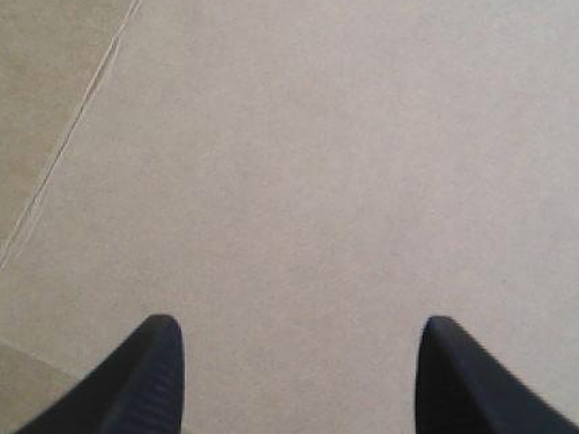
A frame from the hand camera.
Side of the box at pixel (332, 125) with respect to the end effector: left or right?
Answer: Right.
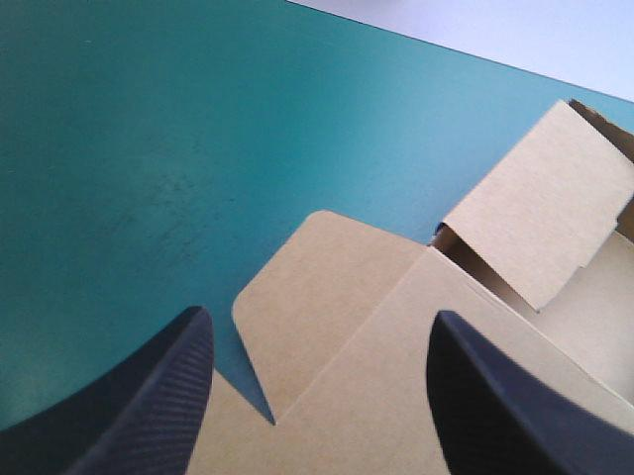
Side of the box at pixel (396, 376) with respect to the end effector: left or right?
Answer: Right.
